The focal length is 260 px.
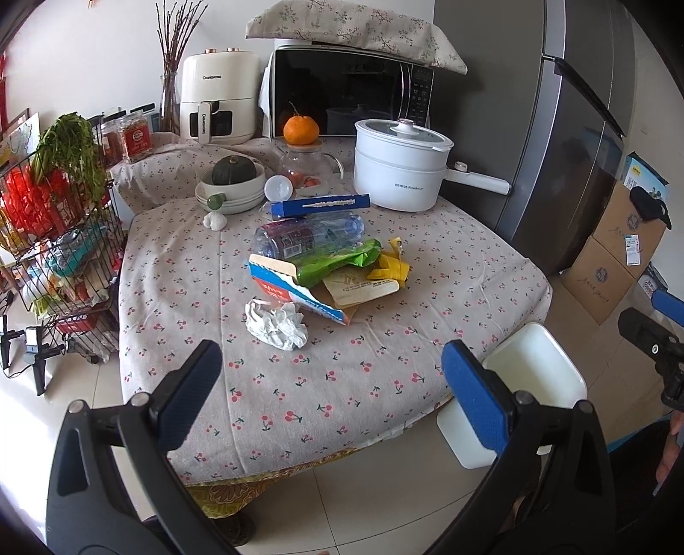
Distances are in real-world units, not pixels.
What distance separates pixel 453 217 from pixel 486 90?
0.452m

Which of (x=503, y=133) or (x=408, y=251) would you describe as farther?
(x=503, y=133)

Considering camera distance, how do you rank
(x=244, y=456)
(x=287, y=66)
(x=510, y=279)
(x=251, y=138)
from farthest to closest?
(x=251, y=138) > (x=287, y=66) > (x=510, y=279) > (x=244, y=456)

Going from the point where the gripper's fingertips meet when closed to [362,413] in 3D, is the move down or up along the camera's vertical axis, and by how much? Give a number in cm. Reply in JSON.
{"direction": "down", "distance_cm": 12.2}

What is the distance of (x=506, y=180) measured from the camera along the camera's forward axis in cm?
59.7

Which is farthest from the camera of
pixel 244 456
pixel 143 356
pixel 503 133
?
pixel 503 133

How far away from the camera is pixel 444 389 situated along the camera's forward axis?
29.3 centimetres

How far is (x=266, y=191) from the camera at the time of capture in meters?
0.445

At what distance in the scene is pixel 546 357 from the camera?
0.389 m

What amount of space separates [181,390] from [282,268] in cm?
21.9

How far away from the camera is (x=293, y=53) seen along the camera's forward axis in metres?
0.462

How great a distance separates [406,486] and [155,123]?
47.72 inches

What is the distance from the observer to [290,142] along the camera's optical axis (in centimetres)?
53.8

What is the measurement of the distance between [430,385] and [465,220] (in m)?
0.456

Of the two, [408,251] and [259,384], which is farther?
[408,251]

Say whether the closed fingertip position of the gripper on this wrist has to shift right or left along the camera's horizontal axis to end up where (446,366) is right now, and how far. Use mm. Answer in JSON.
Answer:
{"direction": "right", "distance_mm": 52}

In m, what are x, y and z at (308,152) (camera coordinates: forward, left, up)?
(0.556, 0.052, 0.264)

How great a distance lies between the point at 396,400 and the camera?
268 mm

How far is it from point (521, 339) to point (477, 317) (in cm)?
18.3

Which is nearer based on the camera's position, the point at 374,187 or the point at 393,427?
the point at 393,427

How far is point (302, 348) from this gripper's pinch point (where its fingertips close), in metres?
0.194

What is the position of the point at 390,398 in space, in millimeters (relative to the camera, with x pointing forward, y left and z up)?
(268, -68, -147)

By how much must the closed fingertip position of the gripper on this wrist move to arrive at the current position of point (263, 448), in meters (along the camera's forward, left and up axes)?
(0.083, 0.067, -0.146)

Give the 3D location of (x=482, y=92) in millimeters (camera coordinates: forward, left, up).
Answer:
(574, -469, 547)

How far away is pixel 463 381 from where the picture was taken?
0.284 feet

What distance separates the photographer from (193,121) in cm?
57.4

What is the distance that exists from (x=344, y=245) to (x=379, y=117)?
0.432m
